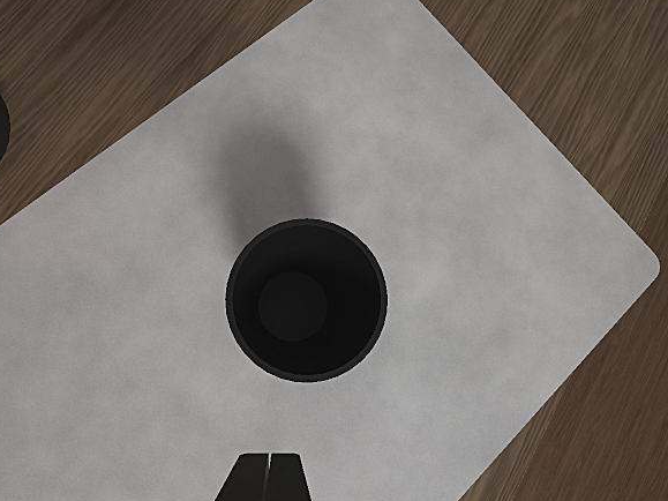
Query: What 3D move, in the hand's own frame, puts the fingertips on point [496, 149]? Measure in mm. No need to be exact. Leave out the unit. Count right and down and forward as positive.
Result: [141, -65, 237]
Query: At what distance from the camera does point [328, 31] appear? Measure in mm. No need to be exact. Leave out the unit.
Result: 321
Query: how far is the hand from the cup located at [306, 300] at the finger tips
Measure in mm. No need to be exact. Leave out the unit.
Result: 178
Query: would 130 millimeters of forward travel leave the gripper short of point [437, 8]
Result: yep
Query: lateral delta fingertips to point [437, 8]
Measure in mm. No need to be exact. Leave out the unit. Positive means right.
Result: 103
Query: Measure how far point [437, 8] sits above or below the gripper's centerline in the wrist view. Measure in mm. No need to be exact. Leave out the unit. Positive means down.
Result: -167
